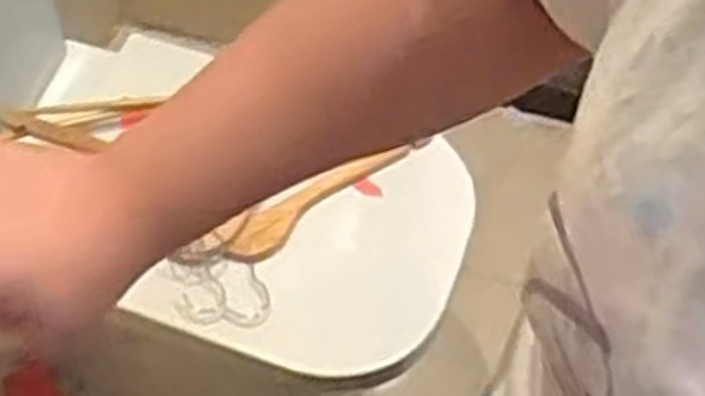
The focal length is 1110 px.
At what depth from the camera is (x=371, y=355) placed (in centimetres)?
113.1

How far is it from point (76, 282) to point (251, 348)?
2.205 ft

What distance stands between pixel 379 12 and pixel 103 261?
0.162m

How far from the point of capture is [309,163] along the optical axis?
19.74 inches

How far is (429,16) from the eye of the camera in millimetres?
461

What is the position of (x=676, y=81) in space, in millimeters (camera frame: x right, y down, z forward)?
(80, -30, 292)

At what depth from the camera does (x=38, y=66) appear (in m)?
1.491

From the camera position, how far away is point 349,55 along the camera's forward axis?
0.472 meters

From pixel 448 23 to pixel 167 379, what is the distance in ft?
3.869

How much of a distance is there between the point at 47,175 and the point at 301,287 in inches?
27.04

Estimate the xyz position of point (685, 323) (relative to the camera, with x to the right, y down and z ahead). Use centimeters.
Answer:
(7.5, 2.8, 27.4)

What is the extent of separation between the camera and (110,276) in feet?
1.609

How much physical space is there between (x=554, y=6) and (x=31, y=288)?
0.244m

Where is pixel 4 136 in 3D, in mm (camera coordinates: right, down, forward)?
(-402, -69, 1243)

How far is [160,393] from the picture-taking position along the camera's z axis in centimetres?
155.5

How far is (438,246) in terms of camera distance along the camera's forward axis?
1.153 m

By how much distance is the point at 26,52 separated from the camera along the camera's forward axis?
1468mm
